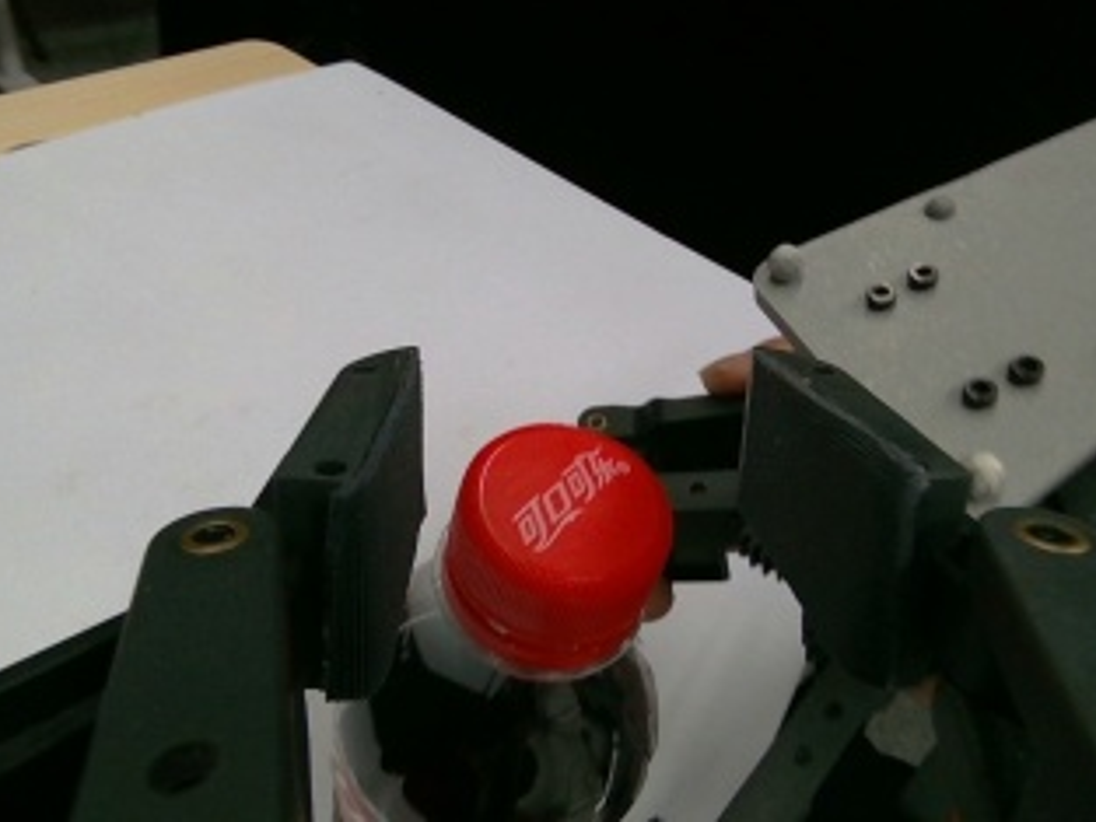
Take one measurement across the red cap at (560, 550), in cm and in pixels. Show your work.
Actual span ≈ 2.5 cm
Opposite edges: (455, 516), (651, 581)
Apparent span = √((651 − 455)² + (581 − 516)²) = 206 px
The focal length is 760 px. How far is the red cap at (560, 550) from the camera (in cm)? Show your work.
Depth = focal length × actual span / apparent span = 760 × 2.5 / 206 = 9.2 cm
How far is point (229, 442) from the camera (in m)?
0.330
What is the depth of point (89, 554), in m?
0.281
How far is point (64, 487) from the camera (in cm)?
29.6
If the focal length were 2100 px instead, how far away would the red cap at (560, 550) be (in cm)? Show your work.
Depth = focal length × actual span / apparent span = 2100 × 2.5 / 206 = 25.5 cm
